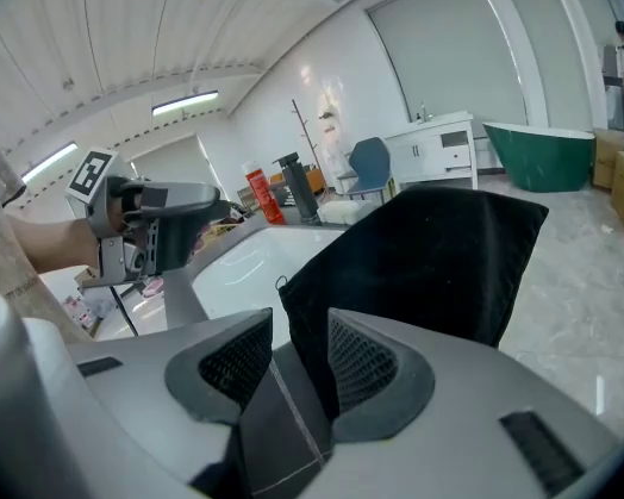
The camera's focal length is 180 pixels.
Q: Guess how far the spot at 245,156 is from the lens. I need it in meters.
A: 4.497 meters
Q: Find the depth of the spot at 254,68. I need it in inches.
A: 91.5 inches
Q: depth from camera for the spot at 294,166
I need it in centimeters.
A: 41.5 centimeters
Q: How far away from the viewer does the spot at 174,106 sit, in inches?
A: 72.9 inches
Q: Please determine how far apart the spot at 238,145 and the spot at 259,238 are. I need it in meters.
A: 5.018 meters
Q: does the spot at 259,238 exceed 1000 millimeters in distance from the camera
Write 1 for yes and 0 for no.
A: 0
